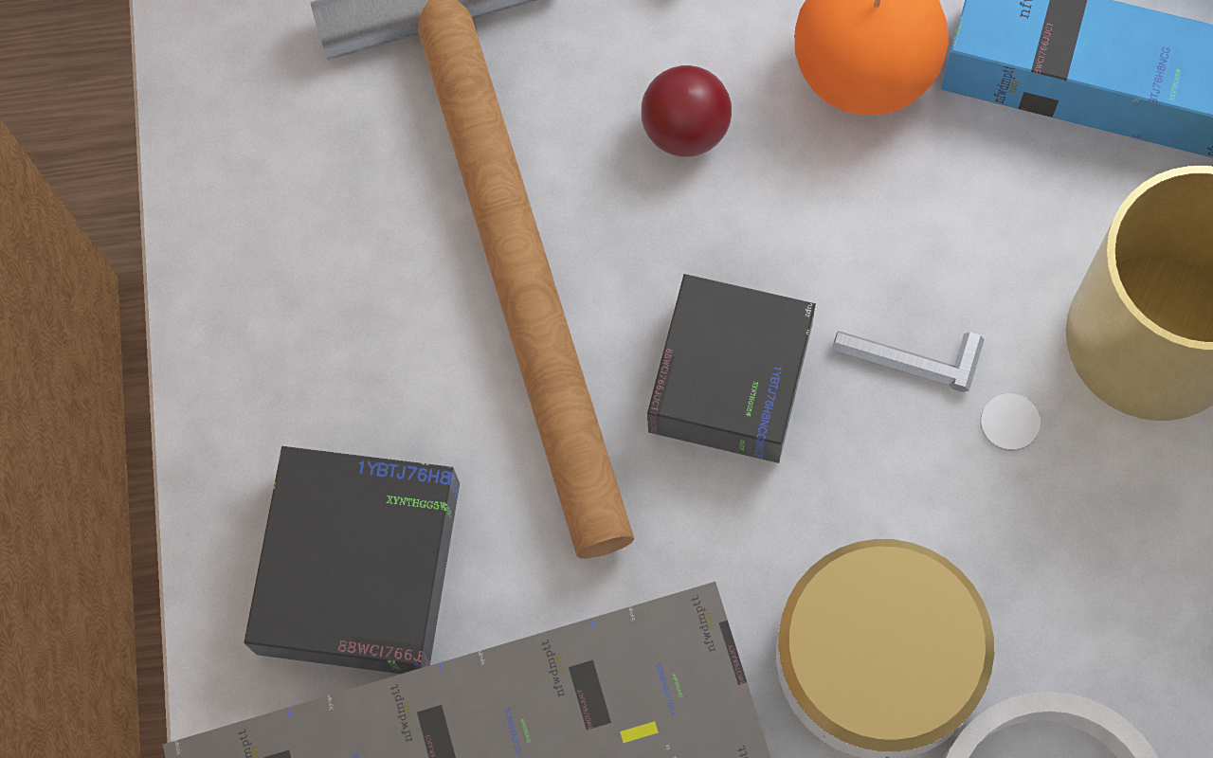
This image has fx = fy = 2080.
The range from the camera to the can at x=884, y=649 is 0.820 m.
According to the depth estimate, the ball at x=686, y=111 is 0.891 m from the camera.
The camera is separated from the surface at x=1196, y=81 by 0.885 m.
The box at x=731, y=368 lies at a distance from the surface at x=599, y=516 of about 0.083 m.
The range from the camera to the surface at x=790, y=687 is 0.820 m.
